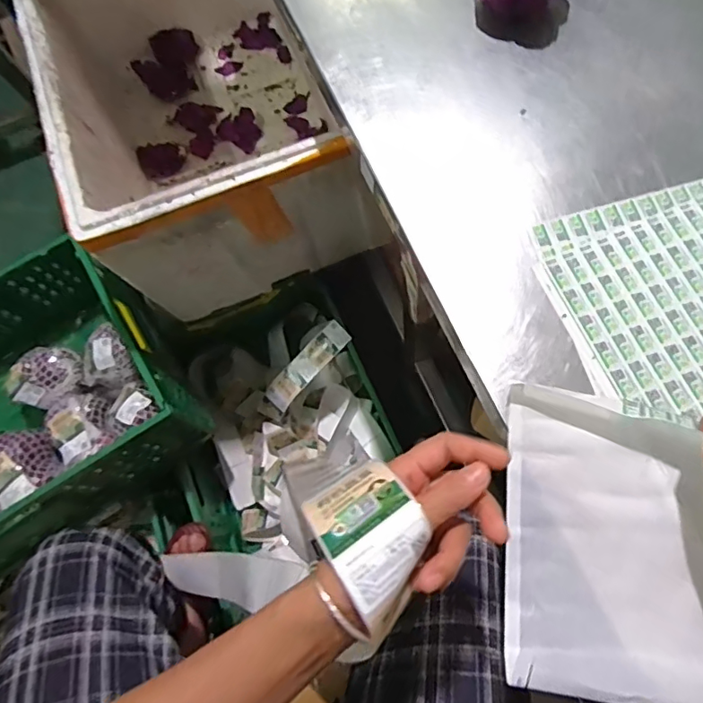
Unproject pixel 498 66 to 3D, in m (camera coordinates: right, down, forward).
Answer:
(0.169, -0.329, 0.555)

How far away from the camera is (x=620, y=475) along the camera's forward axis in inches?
16.97

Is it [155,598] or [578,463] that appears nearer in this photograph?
[578,463]

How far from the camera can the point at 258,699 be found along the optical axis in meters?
0.326

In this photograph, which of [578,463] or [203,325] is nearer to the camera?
[578,463]

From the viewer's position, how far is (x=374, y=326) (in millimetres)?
1094

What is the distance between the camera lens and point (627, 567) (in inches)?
16.47

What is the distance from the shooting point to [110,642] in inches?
22.32

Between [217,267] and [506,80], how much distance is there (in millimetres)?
541

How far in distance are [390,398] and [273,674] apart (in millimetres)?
803

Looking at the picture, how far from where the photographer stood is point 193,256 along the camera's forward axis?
83.4cm

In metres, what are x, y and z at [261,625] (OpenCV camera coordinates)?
(-0.047, 0.152, 0.333)

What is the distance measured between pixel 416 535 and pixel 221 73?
1.149m

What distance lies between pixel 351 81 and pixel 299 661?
0.534 meters

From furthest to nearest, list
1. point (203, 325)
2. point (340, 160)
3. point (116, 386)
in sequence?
point (203, 325), point (116, 386), point (340, 160)

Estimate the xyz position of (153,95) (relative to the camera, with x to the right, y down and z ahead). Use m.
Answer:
(-0.426, -0.572, 1.172)

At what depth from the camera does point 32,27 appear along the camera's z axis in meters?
0.803

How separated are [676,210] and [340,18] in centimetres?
43.6

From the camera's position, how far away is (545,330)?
0.474 m

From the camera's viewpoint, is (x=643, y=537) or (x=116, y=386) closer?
(x=643, y=537)

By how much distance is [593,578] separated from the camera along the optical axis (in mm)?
422

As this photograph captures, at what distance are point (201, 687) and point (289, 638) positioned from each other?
0.163 feet

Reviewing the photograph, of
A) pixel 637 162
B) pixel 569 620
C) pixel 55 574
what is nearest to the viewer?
pixel 569 620
